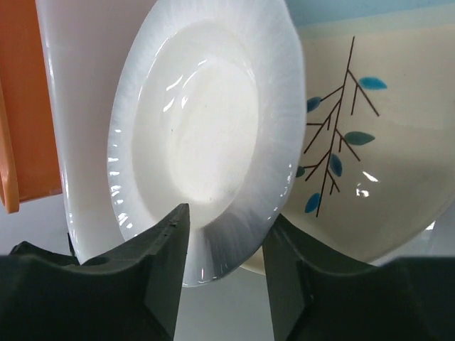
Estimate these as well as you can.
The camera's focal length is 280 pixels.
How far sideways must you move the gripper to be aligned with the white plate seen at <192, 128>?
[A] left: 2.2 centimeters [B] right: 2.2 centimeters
A
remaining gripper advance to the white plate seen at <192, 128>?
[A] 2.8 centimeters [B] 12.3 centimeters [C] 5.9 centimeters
C
